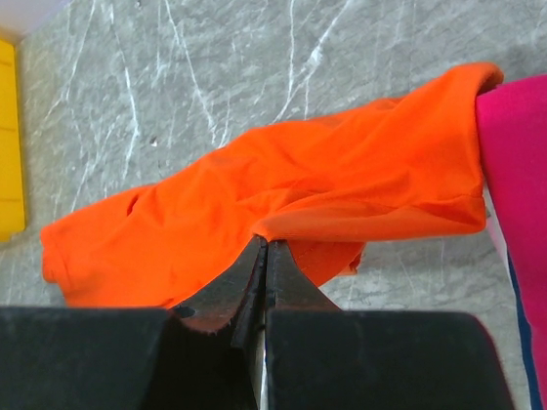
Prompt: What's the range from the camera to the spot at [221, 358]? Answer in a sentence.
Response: I'd estimate 1.9 inches.

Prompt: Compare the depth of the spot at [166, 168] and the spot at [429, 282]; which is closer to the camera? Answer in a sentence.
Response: The spot at [429, 282] is closer.

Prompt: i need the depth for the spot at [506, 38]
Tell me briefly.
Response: 11.1 inches from the camera.

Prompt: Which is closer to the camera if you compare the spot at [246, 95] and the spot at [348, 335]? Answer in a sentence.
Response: The nearer one is the spot at [348, 335].

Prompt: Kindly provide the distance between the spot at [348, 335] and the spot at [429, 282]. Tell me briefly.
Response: Approximately 12.0 inches.

